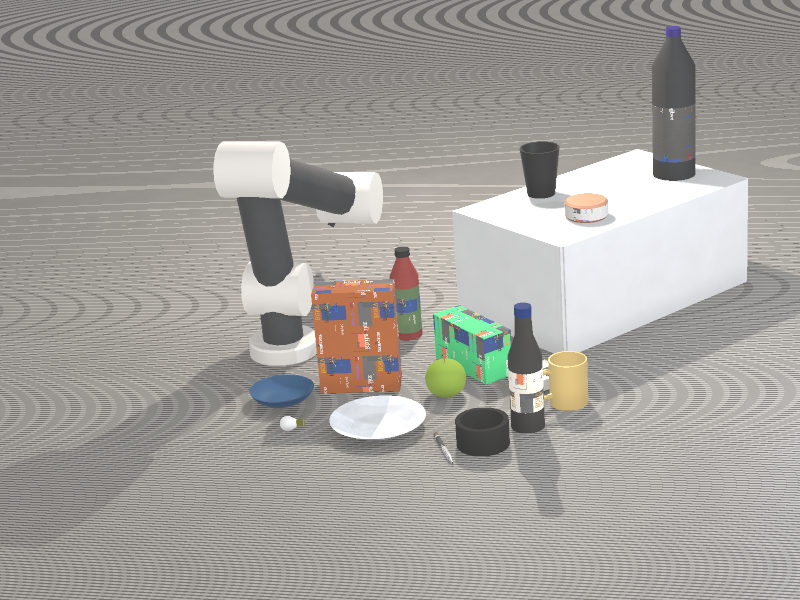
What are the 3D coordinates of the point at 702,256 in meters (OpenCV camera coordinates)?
(0.617, -0.089, 3.294)

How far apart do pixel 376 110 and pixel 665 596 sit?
2743 millimetres

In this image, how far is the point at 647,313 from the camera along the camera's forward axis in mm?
3233

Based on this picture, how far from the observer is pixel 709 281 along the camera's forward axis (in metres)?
3.33

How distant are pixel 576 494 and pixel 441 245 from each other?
1.21m

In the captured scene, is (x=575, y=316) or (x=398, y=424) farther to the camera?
(x=575, y=316)

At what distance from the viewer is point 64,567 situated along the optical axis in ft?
8.30

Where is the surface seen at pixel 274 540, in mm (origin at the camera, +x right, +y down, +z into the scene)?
(-199, 381, 2560)

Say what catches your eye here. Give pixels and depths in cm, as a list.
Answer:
- bulb (291,423): 289.9 cm
- mug (567,380): 288.4 cm

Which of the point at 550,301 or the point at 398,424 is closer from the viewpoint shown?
the point at 398,424

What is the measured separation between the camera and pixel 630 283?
10.424 ft

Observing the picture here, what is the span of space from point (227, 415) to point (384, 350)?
31.5 centimetres

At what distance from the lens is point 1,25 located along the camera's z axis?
639.6 cm

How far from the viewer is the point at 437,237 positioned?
3.79 meters

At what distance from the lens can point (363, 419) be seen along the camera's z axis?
9.596ft

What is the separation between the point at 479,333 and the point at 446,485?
1.383ft

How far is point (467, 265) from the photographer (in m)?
3.28
